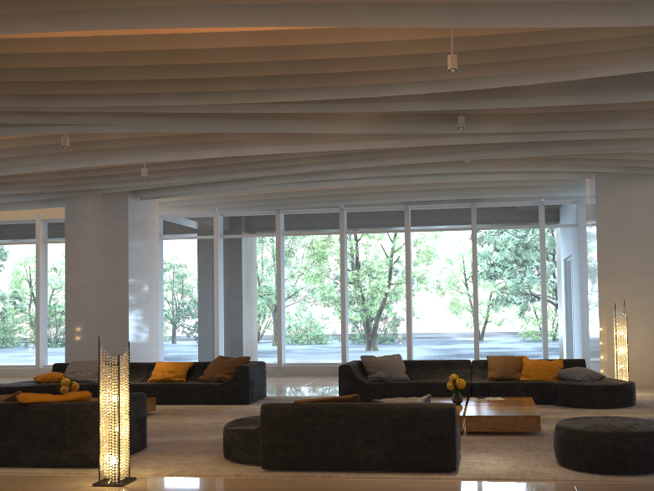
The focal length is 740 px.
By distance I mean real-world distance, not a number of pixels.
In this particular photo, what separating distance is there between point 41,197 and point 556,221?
996 cm

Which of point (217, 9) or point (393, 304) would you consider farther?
point (393, 304)

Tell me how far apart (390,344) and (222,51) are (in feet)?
30.6

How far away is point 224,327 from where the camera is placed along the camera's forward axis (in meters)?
16.2

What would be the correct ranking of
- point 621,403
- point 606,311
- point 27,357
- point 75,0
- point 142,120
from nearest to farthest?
point 75,0, point 142,120, point 621,403, point 606,311, point 27,357

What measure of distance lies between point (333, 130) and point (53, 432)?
455 cm

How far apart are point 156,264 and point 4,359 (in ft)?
16.3

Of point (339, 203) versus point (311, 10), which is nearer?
point (311, 10)

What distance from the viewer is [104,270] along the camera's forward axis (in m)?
14.0

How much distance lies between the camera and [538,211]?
15.0m

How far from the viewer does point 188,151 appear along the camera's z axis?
1056 centimetres

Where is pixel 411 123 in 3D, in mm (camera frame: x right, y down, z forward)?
(1017, -1457, 8879)

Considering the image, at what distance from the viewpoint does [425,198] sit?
14.6m

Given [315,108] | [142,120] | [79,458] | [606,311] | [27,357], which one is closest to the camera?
[79,458]

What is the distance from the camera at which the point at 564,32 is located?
6620mm

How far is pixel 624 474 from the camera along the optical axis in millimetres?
5709

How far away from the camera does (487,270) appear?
49.5ft

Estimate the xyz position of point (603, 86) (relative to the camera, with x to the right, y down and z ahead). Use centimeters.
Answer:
(288, -166, 761)

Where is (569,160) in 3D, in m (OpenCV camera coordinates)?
(3.79, -1.34, 11.42)

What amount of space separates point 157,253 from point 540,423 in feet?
30.0

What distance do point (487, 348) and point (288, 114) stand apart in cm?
812

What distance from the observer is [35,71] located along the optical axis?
24.9ft

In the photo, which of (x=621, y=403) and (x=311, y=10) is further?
(x=621, y=403)
